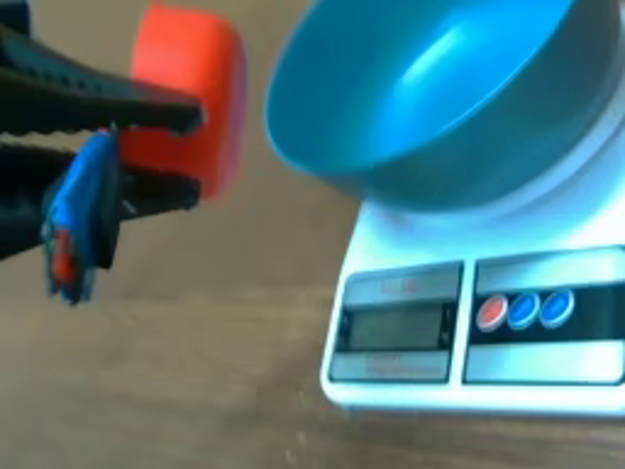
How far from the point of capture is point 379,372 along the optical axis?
0.363 m

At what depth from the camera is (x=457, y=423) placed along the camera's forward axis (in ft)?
1.123

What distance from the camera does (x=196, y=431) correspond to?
447mm

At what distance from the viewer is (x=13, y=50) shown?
0.204 meters

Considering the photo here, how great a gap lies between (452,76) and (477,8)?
38 mm

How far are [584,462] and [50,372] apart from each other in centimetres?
41.7

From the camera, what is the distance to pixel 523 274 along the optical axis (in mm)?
336

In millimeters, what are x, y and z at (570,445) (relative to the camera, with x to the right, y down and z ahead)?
(94, 78, 307)

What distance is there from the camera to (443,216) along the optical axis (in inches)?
13.73

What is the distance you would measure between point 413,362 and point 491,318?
4.0 centimetres

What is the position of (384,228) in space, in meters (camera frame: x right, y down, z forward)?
(0.035, -0.004, 0.403)

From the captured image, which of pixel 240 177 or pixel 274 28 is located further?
pixel 274 28

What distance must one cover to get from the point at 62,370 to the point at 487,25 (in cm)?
38.7

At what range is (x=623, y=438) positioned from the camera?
29.6 cm

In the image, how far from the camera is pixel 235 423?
43.0cm

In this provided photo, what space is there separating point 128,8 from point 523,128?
0.678 m

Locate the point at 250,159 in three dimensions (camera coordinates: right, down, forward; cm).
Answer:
(-4.6, -5.5, 57.6)

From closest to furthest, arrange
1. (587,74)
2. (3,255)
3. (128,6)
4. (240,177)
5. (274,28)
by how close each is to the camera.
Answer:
(3,255)
(587,74)
(240,177)
(274,28)
(128,6)

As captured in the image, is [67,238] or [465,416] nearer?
[67,238]

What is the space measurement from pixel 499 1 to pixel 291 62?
109 millimetres

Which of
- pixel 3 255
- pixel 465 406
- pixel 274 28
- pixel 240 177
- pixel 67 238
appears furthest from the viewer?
pixel 274 28

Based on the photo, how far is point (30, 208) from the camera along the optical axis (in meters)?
0.187

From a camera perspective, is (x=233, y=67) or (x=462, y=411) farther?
(x=462, y=411)
